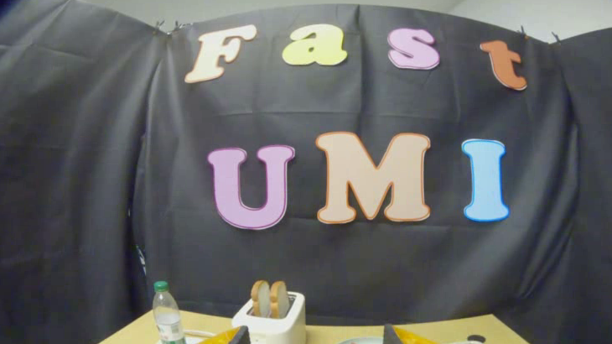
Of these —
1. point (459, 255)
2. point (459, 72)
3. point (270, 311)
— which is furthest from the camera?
point (459, 72)

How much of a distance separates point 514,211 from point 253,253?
0.891 m

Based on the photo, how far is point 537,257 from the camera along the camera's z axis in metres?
0.675

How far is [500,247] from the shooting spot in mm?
710

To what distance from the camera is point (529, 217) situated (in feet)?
2.308

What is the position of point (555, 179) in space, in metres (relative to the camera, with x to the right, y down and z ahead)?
(0.894, -0.033, 0.693)

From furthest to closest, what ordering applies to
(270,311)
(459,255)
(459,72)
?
1. (459,72)
2. (459,255)
3. (270,311)

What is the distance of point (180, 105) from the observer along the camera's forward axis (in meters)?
0.938

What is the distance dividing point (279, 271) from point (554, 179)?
105.5 cm

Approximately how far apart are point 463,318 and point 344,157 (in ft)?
2.432

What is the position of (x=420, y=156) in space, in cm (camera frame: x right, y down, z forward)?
(34.9, -6.6, 79.9)

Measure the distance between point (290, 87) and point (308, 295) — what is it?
2.558ft

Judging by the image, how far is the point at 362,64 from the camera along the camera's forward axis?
0.866 meters

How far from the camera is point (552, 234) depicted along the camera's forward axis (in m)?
0.661

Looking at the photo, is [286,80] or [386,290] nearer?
[386,290]

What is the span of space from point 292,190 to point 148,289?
0.710 meters

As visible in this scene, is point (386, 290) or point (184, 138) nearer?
point (386, 290)

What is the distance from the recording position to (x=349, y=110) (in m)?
0.848

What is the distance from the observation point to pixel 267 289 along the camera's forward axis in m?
0.532

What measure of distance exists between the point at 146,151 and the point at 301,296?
2.670 feet

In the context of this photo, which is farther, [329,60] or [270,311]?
[329,60]

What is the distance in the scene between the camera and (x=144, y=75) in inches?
37.55

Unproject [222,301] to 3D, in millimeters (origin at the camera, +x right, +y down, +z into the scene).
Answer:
(-297, 492, 809)
